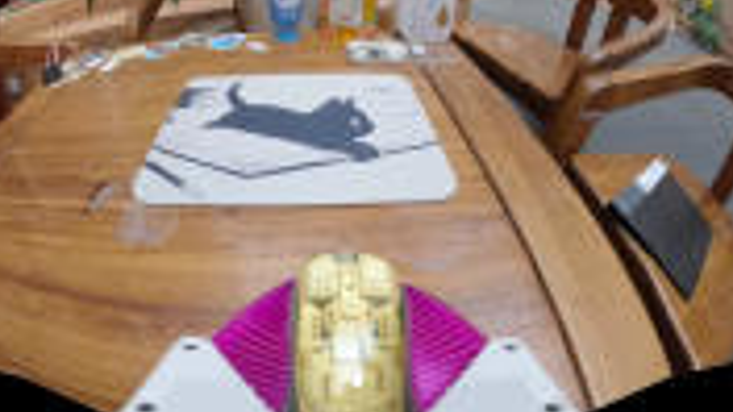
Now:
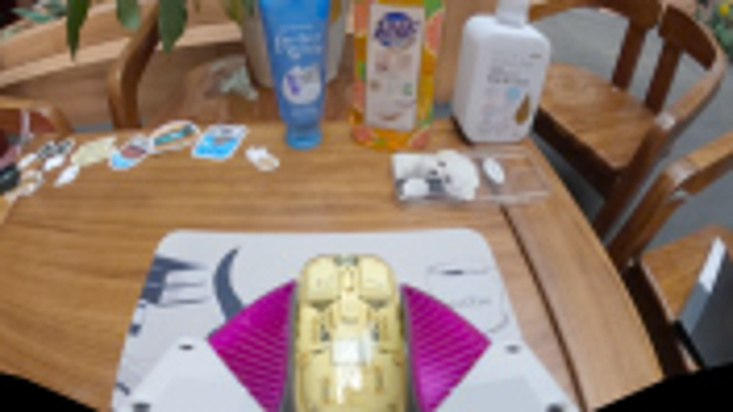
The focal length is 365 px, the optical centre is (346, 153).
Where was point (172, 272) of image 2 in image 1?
[197, 94]
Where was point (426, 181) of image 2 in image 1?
[368, 51]
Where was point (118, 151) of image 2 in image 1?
[149, 51]
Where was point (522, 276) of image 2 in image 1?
[431, 97]
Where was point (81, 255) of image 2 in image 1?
[125, 98]
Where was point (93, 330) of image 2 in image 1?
[135, 128]
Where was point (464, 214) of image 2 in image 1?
[394, 69]
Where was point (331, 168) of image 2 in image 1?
[305, 49]
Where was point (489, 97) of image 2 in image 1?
[415, 6]
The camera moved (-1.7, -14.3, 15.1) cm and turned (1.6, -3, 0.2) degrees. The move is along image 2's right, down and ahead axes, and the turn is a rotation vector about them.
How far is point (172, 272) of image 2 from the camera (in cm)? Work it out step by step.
In image 1: (197, 94)
Lens distortion: too large to triangulate
Depth ≈ 24.0 cm
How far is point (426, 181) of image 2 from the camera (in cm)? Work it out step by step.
In image 1: (368, 51)
Lens distortion: small
With the camera's turn undone = (368, 51) rotated by (-1.6, 3, -0.2) degrees = (387, 61)
Disparity in y = 61 − 181 = -120 px
Pixels from centre = 61 − 153 = -92 px
Depth = (focal length × move down − pixels from centre × move ahead) ÷ disparity = (365 × (-14.3) − (-92) × 15.1) ÷ (-120) = (-5219.5 − (-1389.2)) ÷ (-120) = -3830.3 ÷ (-120) = 31.9 cm
